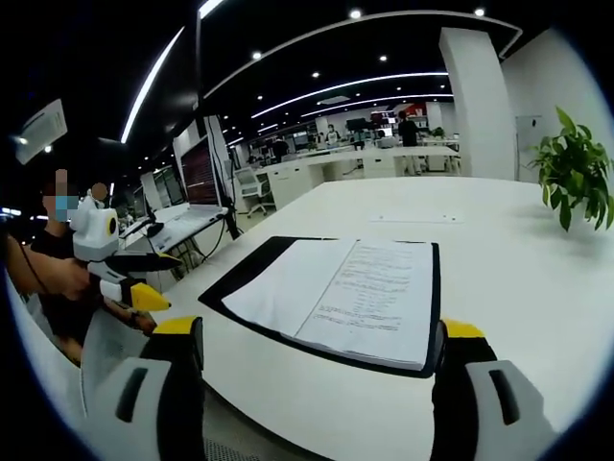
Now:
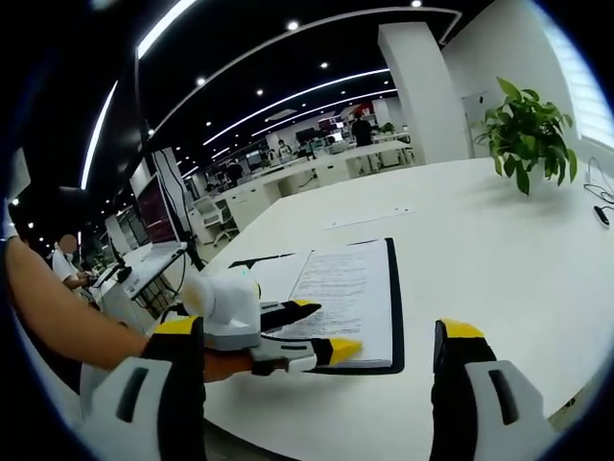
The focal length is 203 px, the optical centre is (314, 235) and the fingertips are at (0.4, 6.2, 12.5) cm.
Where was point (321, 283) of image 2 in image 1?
[365, 274]
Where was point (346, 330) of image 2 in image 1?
[385, 327]
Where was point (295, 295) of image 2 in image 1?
[337, 281]
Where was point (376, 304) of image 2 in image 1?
[417, 306]
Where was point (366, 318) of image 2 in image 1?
[406, 318]
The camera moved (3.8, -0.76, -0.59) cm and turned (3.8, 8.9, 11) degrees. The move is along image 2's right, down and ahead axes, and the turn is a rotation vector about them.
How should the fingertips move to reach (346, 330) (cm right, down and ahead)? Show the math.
In image 1: (385, 327)
Lens distortion: too large to triangulate
Depth by eye ≈ 26.0 cm
Right of the camera ≈ 4.5 cm
Down from the camera ≈ 13.4 cm
From the fingertips = (right, down, depth) - fingertips = (4.5, 13.4, 26.0) - (0.4, 6.2, 12.5) = (4.1, 7.2, 13.5) cm
Is that point where the fingertips would close? no
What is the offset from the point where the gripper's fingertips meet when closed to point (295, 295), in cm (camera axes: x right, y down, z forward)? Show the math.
In image 1: (337, 281)
Lens distortion: too large to triangulate
Depth by eye ≈ 37.1 cm
Right of the camera ≈ -3.6 cm
Down from the camera ≈ 11.3 cm
From the fingertips = (right, down, depth) - fingertips = (-3.6, 11.3, 37.1) - (0.4, 6.2, 12.5) = (-4.0, 5.1, 24.6) cm
Is that point where the fingertips would close? no
